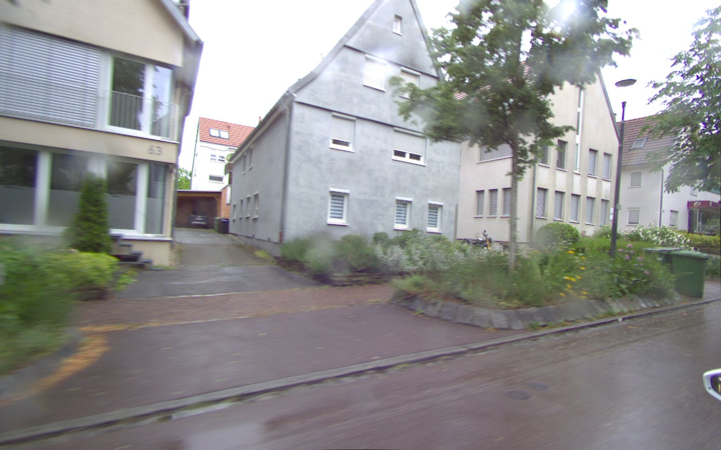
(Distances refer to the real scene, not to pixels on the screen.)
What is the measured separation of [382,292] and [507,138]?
13.7 feet

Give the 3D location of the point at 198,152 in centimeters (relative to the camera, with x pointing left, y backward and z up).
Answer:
(1765, -3972, 779)

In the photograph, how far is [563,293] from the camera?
667cm

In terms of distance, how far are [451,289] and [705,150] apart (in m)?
13.0

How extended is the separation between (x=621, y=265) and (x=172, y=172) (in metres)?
14.1

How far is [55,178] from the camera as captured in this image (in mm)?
12910

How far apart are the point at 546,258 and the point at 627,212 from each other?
25688 mm

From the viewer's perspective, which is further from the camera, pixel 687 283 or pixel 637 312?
pixel 687 283

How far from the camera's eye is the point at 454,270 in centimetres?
668

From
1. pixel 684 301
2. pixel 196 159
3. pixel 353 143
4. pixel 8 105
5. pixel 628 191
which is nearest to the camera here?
pixel 684 301

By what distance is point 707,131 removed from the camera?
46.0ft

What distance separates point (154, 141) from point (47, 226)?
11.0 ft

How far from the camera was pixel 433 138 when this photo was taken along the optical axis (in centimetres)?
763

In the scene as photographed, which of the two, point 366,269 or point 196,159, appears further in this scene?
point 196,159

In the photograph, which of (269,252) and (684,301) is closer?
(684,301)

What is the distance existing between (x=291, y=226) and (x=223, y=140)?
33052mm

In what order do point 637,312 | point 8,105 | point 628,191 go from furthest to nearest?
point 628,191
point 8,105
point 637,312

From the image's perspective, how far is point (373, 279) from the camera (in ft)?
30.4

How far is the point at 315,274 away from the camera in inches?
376

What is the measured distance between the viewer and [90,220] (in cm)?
902

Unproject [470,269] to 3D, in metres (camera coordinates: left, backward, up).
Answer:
(-2.01, -6.93, -0.75)

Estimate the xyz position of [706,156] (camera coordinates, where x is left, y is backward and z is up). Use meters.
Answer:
(-12.86, -13.83, 2.57)

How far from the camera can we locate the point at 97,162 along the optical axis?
10.00 m
